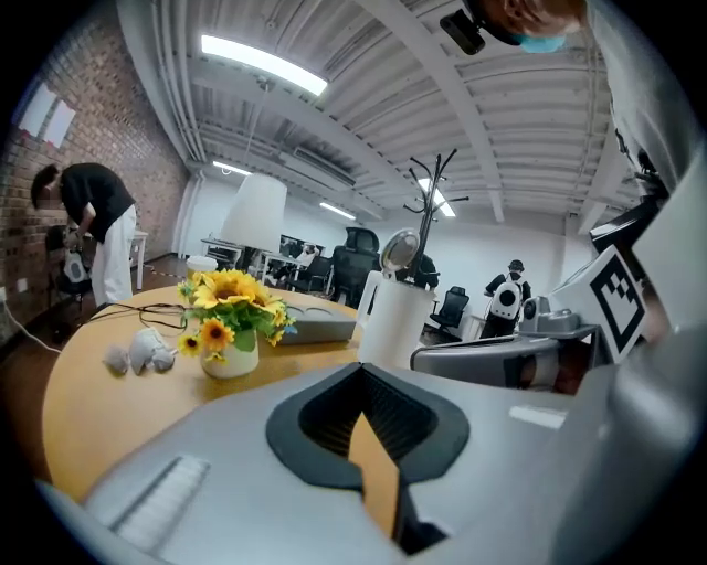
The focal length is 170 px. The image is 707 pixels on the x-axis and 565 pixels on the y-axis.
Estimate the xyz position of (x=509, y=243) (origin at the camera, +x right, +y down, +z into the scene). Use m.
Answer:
(3.012, -0.739, 2.562)

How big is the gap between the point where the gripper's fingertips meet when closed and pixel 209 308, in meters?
0.201

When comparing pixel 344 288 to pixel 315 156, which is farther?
pixel 315 156

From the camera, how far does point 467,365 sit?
0.092 meters

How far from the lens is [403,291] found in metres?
0.344

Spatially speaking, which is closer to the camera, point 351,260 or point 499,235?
point 351,260

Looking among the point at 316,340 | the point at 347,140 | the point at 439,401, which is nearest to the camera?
the point at 439,401

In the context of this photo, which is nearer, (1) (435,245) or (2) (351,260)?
(2) (351,260)

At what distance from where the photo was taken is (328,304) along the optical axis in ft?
2.803

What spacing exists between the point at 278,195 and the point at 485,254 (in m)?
3.814

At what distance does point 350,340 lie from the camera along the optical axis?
1.680 feet

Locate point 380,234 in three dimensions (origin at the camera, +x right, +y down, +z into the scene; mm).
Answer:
(720, -1374, 4811)

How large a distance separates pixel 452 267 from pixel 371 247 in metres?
2.938

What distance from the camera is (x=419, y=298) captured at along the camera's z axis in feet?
1.109

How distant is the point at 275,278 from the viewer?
3.851m

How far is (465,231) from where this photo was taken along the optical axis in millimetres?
3206

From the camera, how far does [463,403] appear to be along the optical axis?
0.050 m

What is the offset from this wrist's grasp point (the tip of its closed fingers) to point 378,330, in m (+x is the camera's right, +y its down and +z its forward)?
(0.042, 0.059, 0.258)

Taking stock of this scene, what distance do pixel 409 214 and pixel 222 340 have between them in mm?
4732

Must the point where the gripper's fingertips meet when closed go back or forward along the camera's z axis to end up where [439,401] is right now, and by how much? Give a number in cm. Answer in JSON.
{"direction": "back", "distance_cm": 5.4}

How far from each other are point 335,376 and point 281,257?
3.806m

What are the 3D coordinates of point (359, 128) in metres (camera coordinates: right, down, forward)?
(0.050, -2.239, 1.950)

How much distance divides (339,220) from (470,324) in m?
4.556

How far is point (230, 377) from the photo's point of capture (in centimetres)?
21.6

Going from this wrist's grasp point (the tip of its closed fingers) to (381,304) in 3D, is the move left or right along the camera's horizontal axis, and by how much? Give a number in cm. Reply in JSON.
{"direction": "right", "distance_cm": 5.0}

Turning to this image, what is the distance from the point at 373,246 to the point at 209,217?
478.9 cm

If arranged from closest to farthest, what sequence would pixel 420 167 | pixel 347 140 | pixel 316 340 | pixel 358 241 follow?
pixel 316 340 < pixel 358 241 < pixel 347 140 < pixel 420 167
